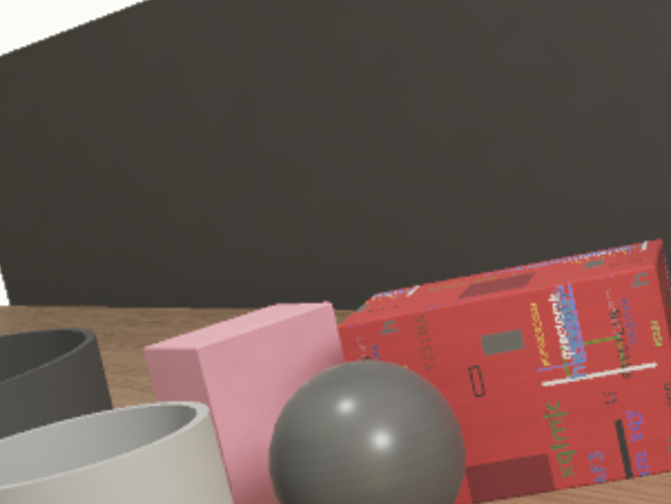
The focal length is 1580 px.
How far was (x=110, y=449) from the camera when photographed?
0.432 metres

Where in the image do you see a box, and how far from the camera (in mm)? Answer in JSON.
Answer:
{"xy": [547, 369], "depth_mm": 552}

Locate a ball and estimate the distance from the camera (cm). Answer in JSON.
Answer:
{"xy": [366, 458], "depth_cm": 50.0}

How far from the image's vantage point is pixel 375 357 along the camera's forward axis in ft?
1.860

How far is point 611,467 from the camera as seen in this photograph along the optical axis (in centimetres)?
55.2

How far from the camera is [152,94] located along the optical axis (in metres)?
1.383

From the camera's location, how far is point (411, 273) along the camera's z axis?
3.610ft

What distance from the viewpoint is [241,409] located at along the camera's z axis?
2.057 feet
